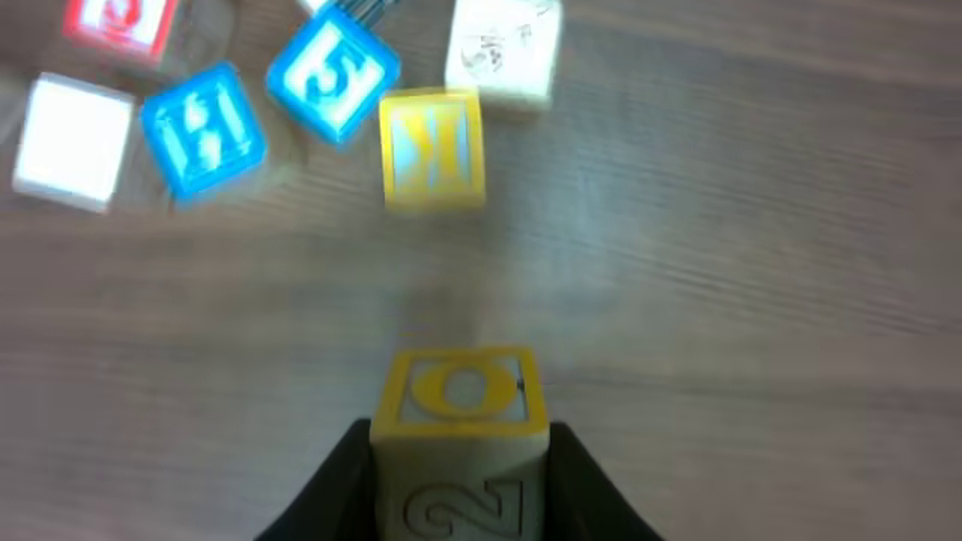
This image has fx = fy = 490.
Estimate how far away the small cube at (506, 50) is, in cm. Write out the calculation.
Actual span ≈ 3.1 cm
Edge pixels: (450, 43), (556, 58)
Apparent span = √((556 - 450)² + (58 - 43)²) = 107 px
Depth = focal length × actual span / apparent span = 490 × 3.1 / 107 = 14.2 cm
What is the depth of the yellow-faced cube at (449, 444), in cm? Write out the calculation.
Actual span ≈ 2.8 cm
Edge pixels: (372, 444), (547, 444)
Apparent span = 547 - 372 = 175 px
Depth = focal length × actual span / apparent span = 490 × 2.8 / 175 = 7.8 cm
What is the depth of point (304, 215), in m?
0.173
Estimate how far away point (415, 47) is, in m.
0.170
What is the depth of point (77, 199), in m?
0.146
